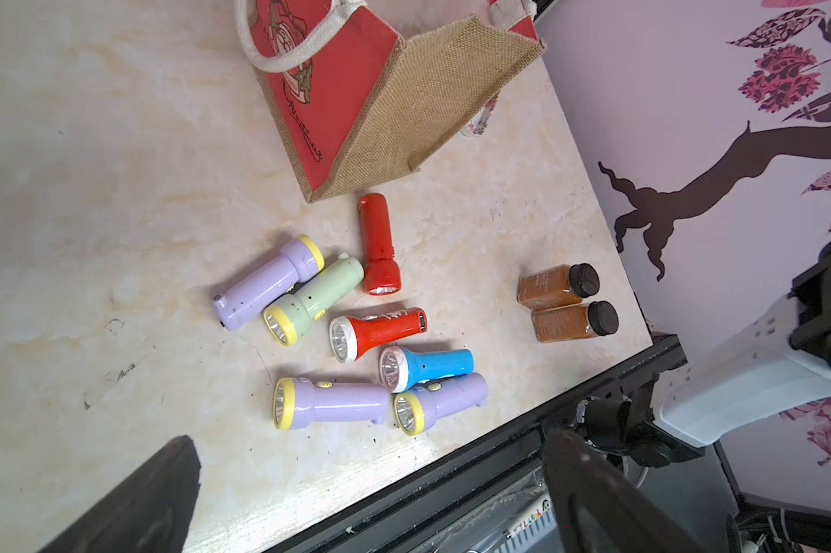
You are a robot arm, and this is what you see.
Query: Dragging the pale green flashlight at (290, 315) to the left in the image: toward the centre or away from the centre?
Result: away from the centre
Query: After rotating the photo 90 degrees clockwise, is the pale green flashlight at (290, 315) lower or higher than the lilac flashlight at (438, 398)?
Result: higher
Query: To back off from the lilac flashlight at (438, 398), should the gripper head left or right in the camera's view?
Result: left
